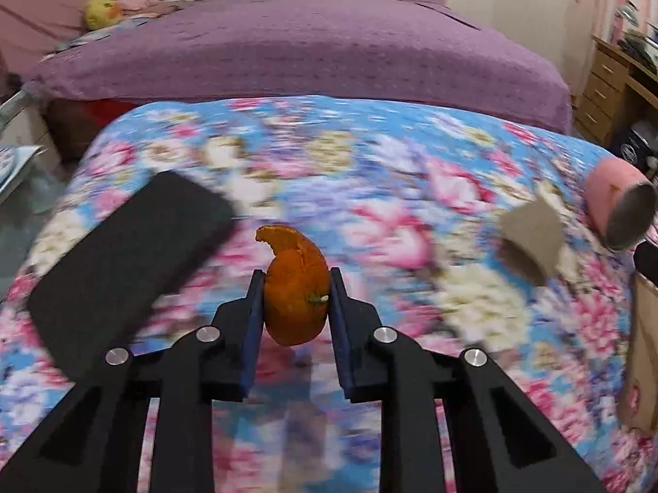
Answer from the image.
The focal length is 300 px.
Hit the black phone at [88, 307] from its left side, as seen in the image: would it move toward the picture's middle?
=> yes
If the image were cropped to keep only x < width / 2, would the black phone be cut out?
=> no
